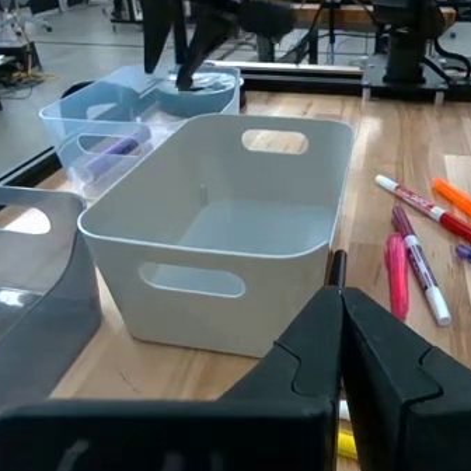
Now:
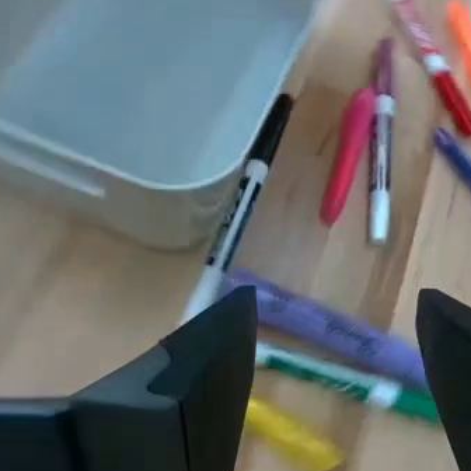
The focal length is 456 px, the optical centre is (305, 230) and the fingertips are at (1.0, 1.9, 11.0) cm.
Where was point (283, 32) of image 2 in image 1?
[326, 210]
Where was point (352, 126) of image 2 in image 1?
[394, 257]
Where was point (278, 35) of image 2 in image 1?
[322, 214]
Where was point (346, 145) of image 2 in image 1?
[394, 267]
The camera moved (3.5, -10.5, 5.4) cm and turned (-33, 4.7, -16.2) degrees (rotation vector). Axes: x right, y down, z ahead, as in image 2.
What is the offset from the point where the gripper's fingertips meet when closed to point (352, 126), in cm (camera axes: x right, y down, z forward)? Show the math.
In image 1: (394, 257)
Lens distortion: small
Without the rotation = (394, 257) rotated by (33, -4.7, 16.2) degrees = (392, 0)
Disparity in y = 0 - 126 = -126 px
Pixels from centre = 0 - 230 = -230 px
Depth = (focal length * move down - pixels from centre * move ahead) / disparity = (456 * (-10.5) - (-230) * 5.4) / (-126) = (-4788 - (-1242)) / (-126) = -3546 / (-126) = 28.1 cm
Right of the camera = (x - centre x) * depth / focal length = (352 - 305) * 28.1 / 456 = 2.9 cm
Down from the camera = (y - centre y) * depth / focal length = (126 - 230) * 28.1 / 456 = -6.4 cm
From the fingertips = (right, down, depth) - fingertips = (2.9, -6.4, 28.1) - (1.0, 1.9, 11.0) = (1.9, -8.3, 17.1) cm
Between the fingers? no
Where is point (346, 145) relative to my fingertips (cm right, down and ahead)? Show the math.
In image 1: (394, 267)
Lens distortion: small
Without the rotation = (394, 267) rotated by (33, -4.7, 16.2) degrees = (388, 11)
Disparity in y = 11 - 145 = -134 px
Pixels from centre = 11 - 230 = -219 px
Depth = (focal length * move down - pixels from centre * move ahead) / disparity = (456 * (-10.5) - (-219) * 5.4) / (-134) = (-4788 - (-1182.6)) / (-134) = -3605.4 / (-134) = 26.9 cm
Right of the camera = (x - centre x) * depth / focal length = (346 - 305) * 26.9 / 456 = 2.4 cm
Down from the camera = (y - centre y) * depth / focal length = (145 - 230) * 26.9 / 456 = -5.0 cm
From the fingertips = (right, down, depth) - fingertips = (2.4, -5.0, 26.9) - (1.0, 1.9, 11.0) = (1.4, -6.9, 15.9) cm
Between the fingers? no
